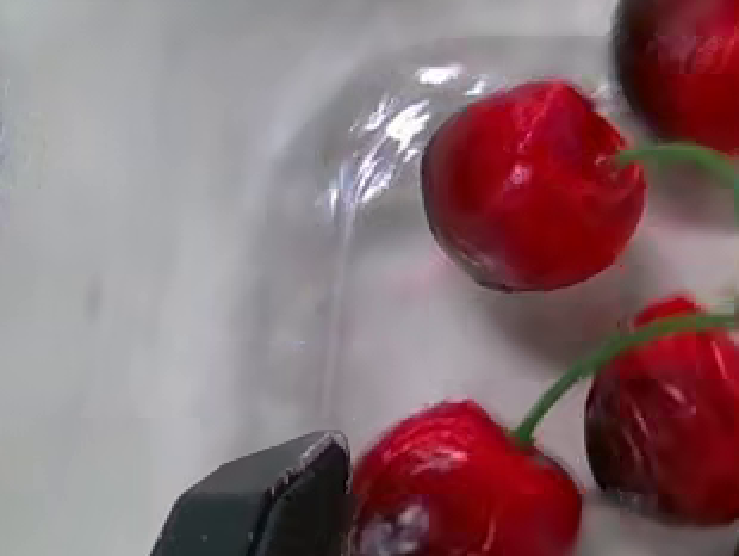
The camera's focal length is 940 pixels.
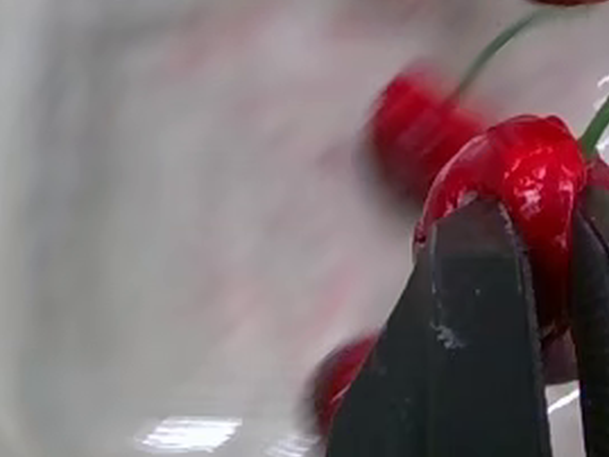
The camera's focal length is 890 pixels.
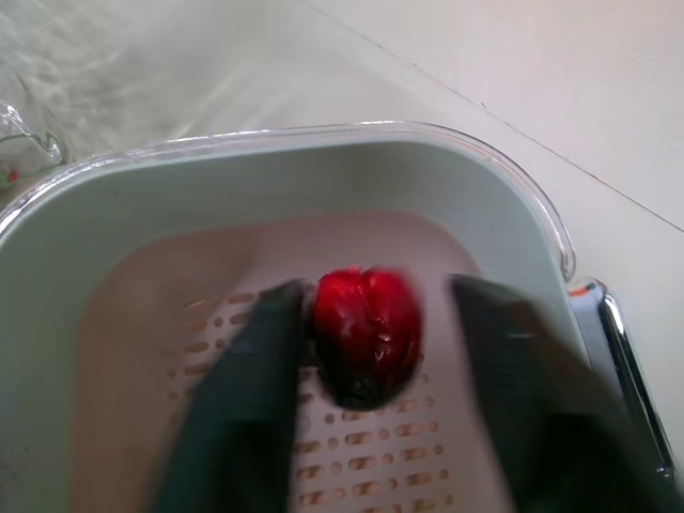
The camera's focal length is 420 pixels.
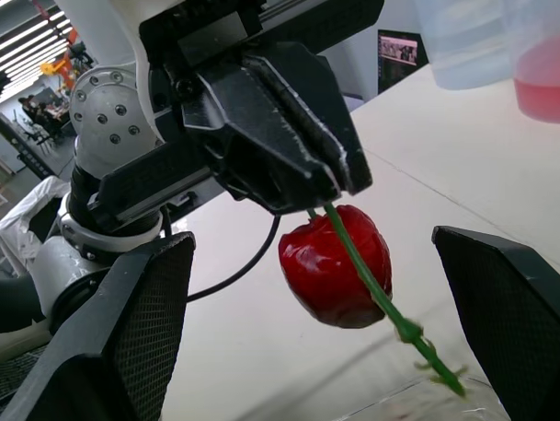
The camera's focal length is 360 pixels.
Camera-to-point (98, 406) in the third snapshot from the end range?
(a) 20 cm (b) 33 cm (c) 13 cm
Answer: a
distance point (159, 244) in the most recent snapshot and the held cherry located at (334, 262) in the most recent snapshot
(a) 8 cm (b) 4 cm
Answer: b
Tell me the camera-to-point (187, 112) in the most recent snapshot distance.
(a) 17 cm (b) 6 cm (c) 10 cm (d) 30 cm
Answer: c
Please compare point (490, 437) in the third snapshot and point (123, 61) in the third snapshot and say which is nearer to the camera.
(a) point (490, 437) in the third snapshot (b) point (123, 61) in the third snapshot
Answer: a
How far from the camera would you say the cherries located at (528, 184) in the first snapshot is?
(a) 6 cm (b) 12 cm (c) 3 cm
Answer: b
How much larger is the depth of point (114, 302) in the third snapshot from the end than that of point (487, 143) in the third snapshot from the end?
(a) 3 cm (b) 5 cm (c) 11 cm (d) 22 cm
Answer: c
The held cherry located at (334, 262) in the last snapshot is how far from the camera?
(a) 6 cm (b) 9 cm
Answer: b
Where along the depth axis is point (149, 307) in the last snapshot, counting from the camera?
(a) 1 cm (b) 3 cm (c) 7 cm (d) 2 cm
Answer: c
